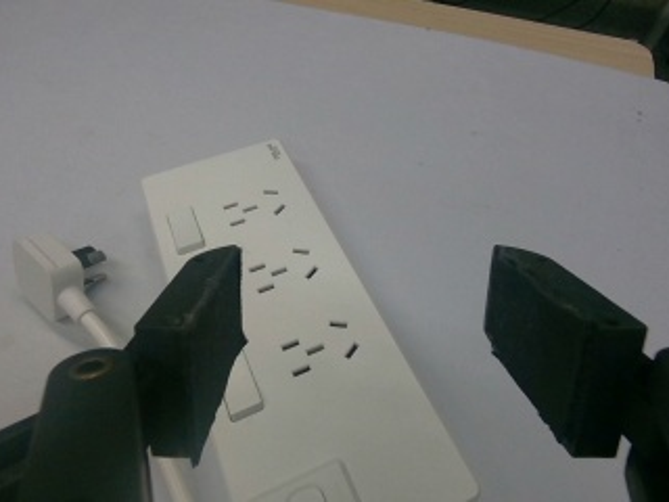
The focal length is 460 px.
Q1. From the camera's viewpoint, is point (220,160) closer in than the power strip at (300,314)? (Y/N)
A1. N

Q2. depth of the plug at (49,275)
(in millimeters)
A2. 204 mm

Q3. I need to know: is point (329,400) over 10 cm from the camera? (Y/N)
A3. Y

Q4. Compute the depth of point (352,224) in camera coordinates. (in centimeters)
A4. 27.0 cm

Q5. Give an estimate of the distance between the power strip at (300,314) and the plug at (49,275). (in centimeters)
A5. 11.7 cm

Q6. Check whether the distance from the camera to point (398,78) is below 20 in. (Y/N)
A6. Y

